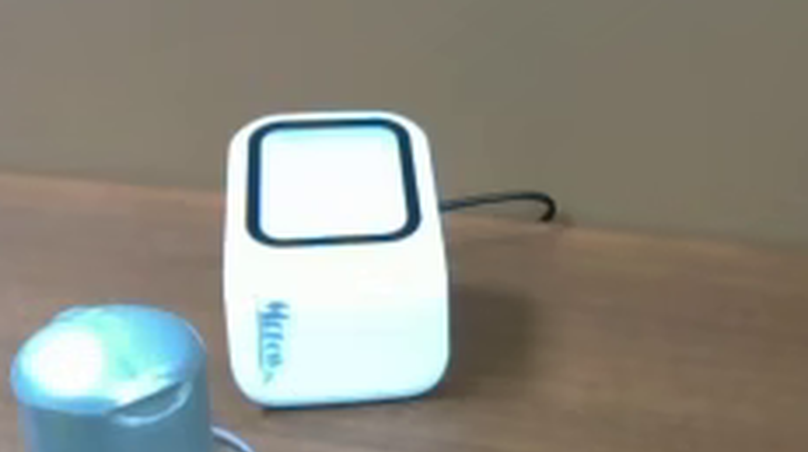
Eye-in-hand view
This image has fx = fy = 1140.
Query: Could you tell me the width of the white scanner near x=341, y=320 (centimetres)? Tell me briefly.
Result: The white scanner near x=341, y=320 has a width of 8.8 cm.
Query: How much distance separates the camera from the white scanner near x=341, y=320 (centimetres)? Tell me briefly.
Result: The camera sees the white scanner near x=341, y=320 at a depth of 45.6 cm.
